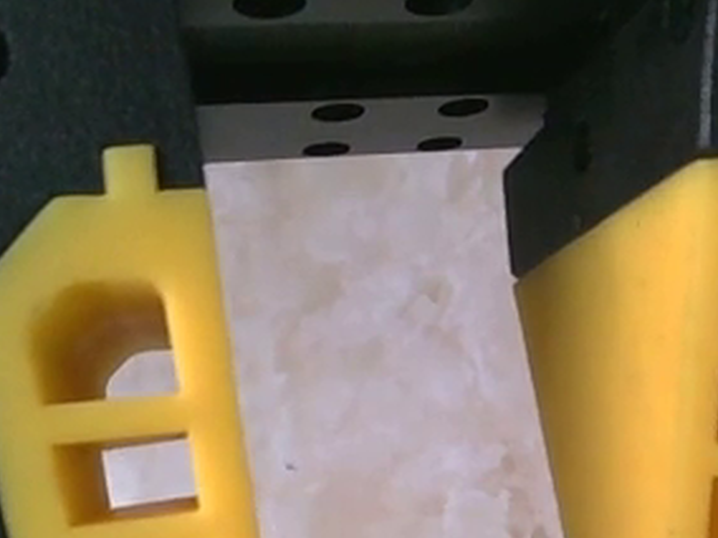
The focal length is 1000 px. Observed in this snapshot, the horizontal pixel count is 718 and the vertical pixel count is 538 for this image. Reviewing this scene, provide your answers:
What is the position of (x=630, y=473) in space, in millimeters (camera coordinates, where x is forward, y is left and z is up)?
(101, -29, -21)

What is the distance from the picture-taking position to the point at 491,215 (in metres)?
0.508

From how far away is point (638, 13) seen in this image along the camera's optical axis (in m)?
0.101

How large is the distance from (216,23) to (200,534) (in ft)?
0.165

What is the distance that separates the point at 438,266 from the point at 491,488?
0.386 feet

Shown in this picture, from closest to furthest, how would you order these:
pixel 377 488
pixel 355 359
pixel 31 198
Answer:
pixel 31 198 → pixel 377 488 → pixel 355 359

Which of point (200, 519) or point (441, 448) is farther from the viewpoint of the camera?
point (441, 448)

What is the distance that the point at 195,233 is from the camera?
3.23 inches

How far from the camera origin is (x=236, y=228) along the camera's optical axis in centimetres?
52.9

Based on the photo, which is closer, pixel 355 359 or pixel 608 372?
pixel 608 372

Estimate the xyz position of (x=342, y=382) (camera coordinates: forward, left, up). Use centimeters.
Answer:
(47.8, 0.7, -5.5)

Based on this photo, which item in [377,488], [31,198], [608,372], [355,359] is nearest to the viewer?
[31,198]

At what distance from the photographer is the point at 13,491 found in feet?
0.271

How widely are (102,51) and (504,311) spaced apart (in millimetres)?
412

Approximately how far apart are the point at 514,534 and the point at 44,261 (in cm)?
38.0

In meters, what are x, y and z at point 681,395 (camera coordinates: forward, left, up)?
(0.090, -0.030, -0.012)

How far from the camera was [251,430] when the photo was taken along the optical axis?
0.474m

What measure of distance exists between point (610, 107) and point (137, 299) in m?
0.053

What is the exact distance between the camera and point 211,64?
4.63 inches

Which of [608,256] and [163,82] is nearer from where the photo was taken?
[163,82]

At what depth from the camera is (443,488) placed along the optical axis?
1.459 feet

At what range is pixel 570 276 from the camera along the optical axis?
0.119m
